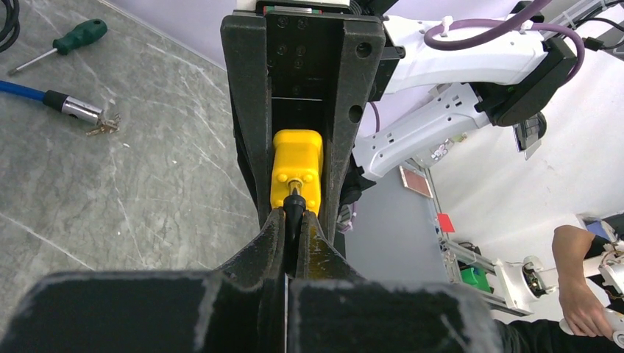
the keyhole seen at column 295, row 185 compared to the green screwdriver seen at column 73, row 40, nearer ... the keyhole
the surface at column 595, row 121 compared to the surface at column 19, row 254, nearer ... the surface at column 19, row 254
the surface at column 539, row 312 compared to the key seen at column 109, row 126, nearer ... the key seen at column 109, row 126
the surface at column 108, row 165 compared to the surface at column 110, row 39, nearer ... the surface at column 108, row 165
the surface at column 196, row 209 compared to the surface at column 184, row 73, nearer ... the surface at column 196, row 209
